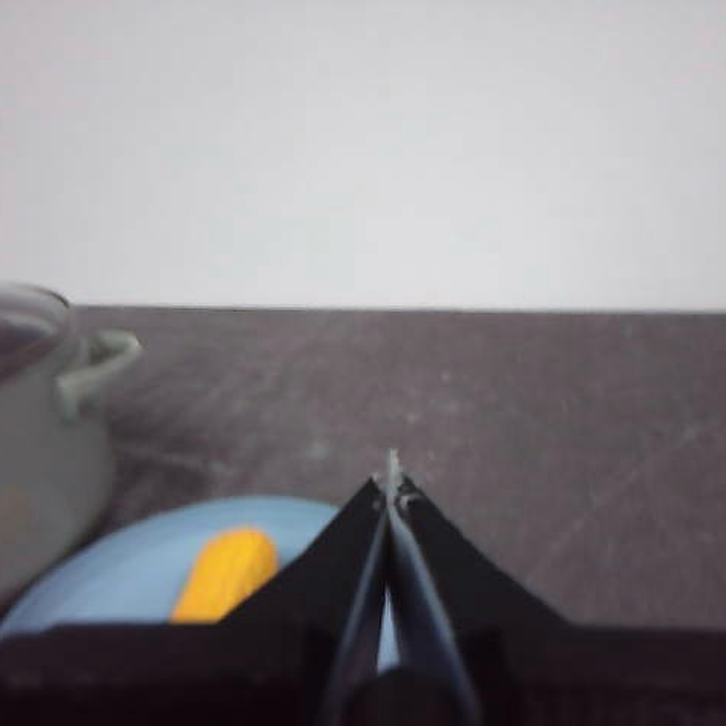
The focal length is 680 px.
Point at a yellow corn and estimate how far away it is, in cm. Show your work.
Pixel: (235, 563)
Edge pixels: (171, 614), (267, 537)
Span in the image = sqrt((267 - 171)**2 + (614 - 537)**2) = 123 px
True span ~ 6.2 cm
Distance from the camera = focal length * true span / span in the image = 680 * 6.2 / 123 = 34.3 cm
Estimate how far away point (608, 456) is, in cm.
48.9
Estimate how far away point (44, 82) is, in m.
0.776
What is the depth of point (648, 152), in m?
0.698
